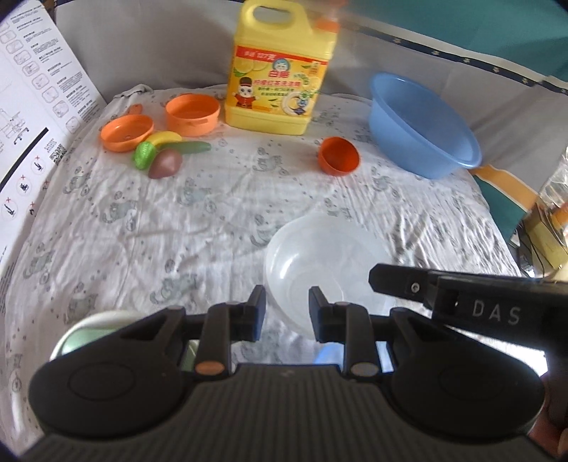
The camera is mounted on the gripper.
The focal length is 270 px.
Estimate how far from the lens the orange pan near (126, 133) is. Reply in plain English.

The distance between the lens and the orange pan near (126, 133) is 35.8 cm.

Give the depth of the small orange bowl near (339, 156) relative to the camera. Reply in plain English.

The camera is separated from the small orange bowl near (339, 156) by 40.1 cm.

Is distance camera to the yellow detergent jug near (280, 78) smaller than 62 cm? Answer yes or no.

Yes

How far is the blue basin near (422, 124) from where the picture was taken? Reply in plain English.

Seen from the camera, the blue basin near (422, 124) lies at a depth of 55.0 cm.

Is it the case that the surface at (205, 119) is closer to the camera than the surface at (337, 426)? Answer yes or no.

No

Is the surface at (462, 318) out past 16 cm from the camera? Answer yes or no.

No

